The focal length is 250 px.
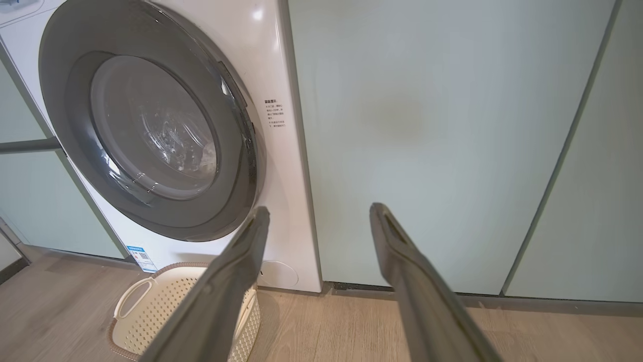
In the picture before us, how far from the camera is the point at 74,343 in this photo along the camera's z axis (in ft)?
2.076

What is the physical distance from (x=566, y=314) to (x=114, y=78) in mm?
1154

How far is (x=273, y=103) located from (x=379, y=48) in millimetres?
190

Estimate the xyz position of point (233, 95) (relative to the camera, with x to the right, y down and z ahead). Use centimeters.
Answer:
(-14.0, -13.6, 39.6)

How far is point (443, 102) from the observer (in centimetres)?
37.5

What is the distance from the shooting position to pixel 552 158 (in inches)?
15.20

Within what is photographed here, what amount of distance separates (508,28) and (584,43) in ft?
0.343

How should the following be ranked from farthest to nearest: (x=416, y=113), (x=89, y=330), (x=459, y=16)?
(x=89, y=330) → (x=416, y=113) → (x=459, y=16)

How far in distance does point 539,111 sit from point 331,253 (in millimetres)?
466

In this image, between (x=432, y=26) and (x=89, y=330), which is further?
(x=89, y=330)

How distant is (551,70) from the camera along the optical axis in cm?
32.7

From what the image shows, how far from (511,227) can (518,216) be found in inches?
1.04

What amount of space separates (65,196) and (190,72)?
62.3 centimetres

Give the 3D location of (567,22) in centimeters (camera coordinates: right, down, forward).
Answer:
(31.9, -20.3, 29.6)

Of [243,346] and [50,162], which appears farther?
[50,162]

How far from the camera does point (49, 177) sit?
0.643 m

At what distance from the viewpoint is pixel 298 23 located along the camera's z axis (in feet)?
1.162

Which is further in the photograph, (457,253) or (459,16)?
(457,253)

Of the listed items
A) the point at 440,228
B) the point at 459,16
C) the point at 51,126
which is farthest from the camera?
the point at 51,126

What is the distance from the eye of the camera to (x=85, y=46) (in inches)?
16.48

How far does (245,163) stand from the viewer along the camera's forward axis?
44.6 cm

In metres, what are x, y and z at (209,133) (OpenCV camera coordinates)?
(-0.215, -0.089, 0.480)

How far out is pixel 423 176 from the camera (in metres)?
0.444
